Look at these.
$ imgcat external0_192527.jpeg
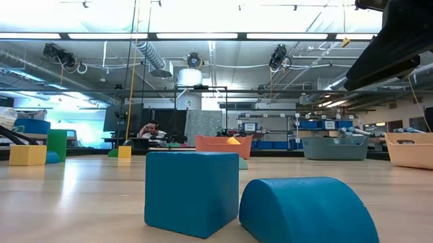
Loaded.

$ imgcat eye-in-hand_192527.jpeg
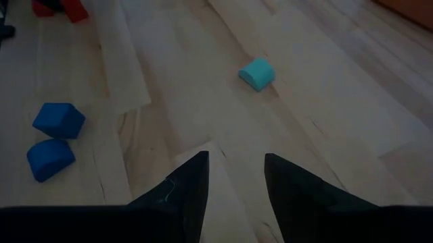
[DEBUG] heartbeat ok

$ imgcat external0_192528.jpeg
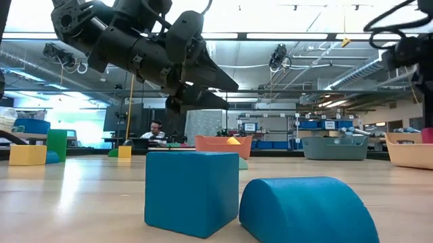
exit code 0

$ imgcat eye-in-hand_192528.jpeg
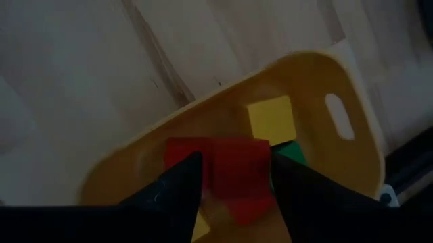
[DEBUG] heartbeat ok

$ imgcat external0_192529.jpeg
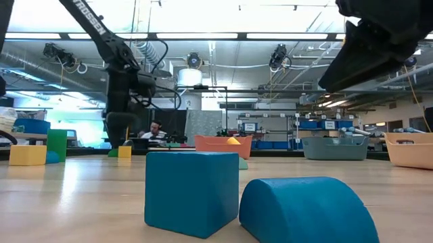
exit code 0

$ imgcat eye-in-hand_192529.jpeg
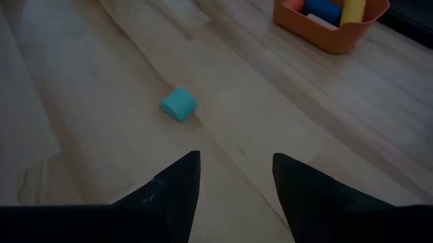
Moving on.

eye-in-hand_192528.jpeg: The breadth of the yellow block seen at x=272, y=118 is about 28 millimeters.
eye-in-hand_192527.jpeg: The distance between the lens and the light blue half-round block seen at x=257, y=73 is 256 millimeters.
